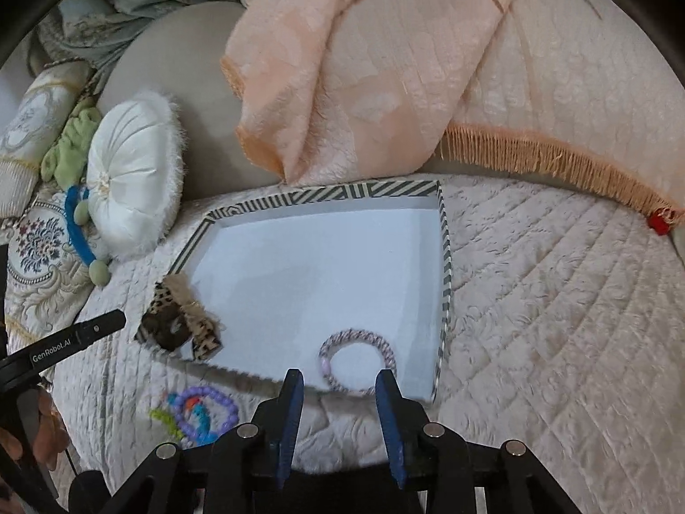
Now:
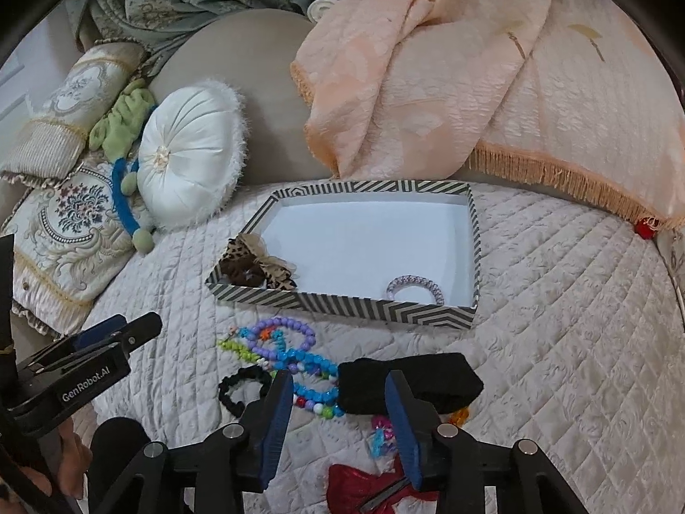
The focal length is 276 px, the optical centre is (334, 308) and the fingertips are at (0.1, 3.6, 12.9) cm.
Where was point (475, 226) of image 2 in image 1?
[444, 240]
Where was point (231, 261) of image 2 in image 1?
[154, 313]
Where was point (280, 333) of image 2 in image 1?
[201, 408]
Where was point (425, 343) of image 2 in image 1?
[367, 432]
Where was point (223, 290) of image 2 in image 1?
[150, 348]
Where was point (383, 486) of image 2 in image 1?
out of view
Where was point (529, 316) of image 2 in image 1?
[519, 382]
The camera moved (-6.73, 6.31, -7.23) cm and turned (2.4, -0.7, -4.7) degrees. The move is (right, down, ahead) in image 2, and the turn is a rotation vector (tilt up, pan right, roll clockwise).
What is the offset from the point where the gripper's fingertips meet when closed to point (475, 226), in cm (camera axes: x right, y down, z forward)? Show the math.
Same point in image 1: (444, 240)
Lens distortion: too large to triangulate
Depth by eye ≈ 28.9 cm
Right of the camera ≈ 16.8 cm
Down from the camera ≈ -9.8 cm
From the fingertips = (right, down, depth) - fingertips = (16.8, -9.8, 28.9) - (0.1, 3.6, 12.9) = (16.7, -13.4, 16.0) cm
Between the fingers? no
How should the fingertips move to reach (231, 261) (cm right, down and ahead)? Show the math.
Same point in image 1: (154, 313)
Lens distortion: too large to triangulate
Depth by eye ≈ 34.0 cm
Right of the camera ≈ -13.4 cm
Down from the camera ≈ -6.2 cm
From the fingertips = (right, down, depth) - fingertips = (-13.4, -6.2, 34.0) - (0.1, 3.6, 12.9) = (-13.5, -9.8, 21.1) cm
Between the fingers? no
